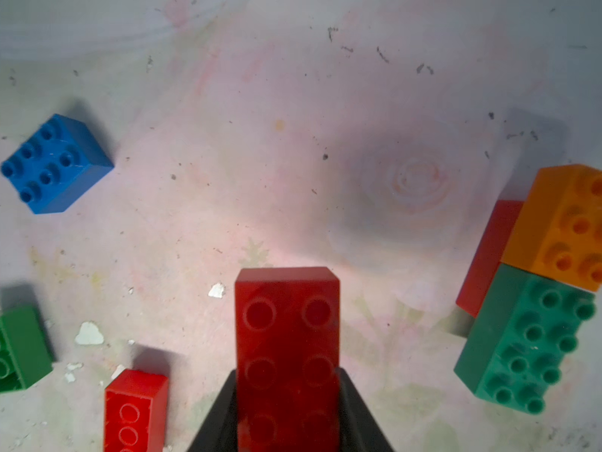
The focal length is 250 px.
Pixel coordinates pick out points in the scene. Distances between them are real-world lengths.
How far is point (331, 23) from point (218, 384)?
229mm

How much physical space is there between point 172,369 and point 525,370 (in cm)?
20.8

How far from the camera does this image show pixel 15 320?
0.492ft

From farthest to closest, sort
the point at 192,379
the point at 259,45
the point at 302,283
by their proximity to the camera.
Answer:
the point at 192,379 > the point at 259,45 > the point at 302,283

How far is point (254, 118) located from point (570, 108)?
181mm

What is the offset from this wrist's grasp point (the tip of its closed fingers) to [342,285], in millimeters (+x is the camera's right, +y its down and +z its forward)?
(34, -17, 75)

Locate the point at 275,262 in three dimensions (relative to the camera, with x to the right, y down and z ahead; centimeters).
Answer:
(-1.7, 2.3, 16.6)

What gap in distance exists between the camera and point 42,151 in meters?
0.137

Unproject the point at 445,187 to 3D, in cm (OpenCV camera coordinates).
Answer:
(8.7, -2.1, 16.3)

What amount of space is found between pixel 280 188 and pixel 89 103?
0.132 meters

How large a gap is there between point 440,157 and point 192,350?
0.200 m

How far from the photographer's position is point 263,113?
15.6 cm

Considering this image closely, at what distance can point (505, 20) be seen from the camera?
0.153 meters

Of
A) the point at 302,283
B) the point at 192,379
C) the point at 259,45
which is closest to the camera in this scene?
the point at 302,283

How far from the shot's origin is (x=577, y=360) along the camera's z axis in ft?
0.579

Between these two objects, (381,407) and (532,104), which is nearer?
(532,104)

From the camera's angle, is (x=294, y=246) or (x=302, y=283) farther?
(x=294, y=246)

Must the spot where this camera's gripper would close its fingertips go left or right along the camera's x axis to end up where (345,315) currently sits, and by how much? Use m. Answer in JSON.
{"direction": "right", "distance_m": 0.036}

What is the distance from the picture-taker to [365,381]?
17.6 cm

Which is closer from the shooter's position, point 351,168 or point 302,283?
point 302,283

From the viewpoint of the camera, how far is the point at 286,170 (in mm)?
160

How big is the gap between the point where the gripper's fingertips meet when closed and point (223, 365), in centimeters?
10.1

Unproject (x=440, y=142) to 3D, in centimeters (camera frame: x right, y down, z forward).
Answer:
(8.2, -4.6, 16.0)

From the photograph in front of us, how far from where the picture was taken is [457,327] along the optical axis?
17.3cm

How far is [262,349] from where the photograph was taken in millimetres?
75

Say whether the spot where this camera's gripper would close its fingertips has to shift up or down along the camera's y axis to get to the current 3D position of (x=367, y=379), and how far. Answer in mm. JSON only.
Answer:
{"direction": "down", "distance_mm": 45}

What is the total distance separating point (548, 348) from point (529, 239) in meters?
0.050
